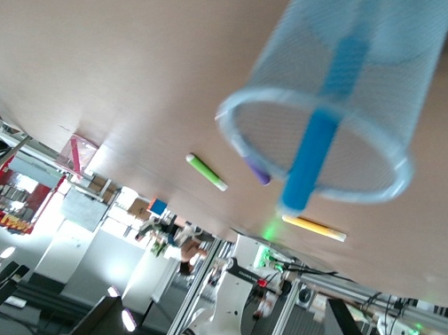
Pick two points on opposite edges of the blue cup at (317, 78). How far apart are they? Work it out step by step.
Actual size ≈ 7.0 cm
Endpoints: (256, 61), (421, 107)
Size in the image = √((421 − 256)² + (107 − 61)²) = 171 px
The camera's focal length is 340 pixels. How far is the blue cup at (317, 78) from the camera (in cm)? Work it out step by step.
Depth = focal length × actual size / size in the image = 340 × 7.0 / 171 = 13.9 cm
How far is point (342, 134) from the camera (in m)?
0.191
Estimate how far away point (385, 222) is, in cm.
48.8
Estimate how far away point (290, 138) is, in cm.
19.3
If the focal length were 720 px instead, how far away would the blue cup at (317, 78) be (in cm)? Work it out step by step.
Depth = focal length × actual size / size in the image = 720 × 7.0 / 171 = 29.5 cm
